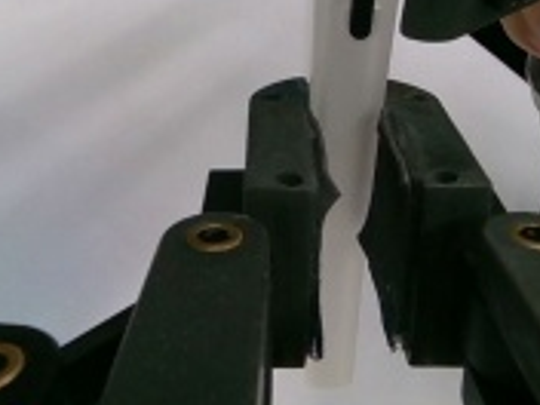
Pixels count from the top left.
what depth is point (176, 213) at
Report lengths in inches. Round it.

~11 in

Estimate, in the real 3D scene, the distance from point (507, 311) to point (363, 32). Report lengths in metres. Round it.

~0.04 m

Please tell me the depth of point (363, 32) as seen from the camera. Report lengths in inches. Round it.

~4 in

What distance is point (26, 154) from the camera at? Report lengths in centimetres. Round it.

~26 cm

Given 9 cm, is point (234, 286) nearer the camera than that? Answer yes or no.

yes

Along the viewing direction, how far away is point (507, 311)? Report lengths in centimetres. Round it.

~7 cm

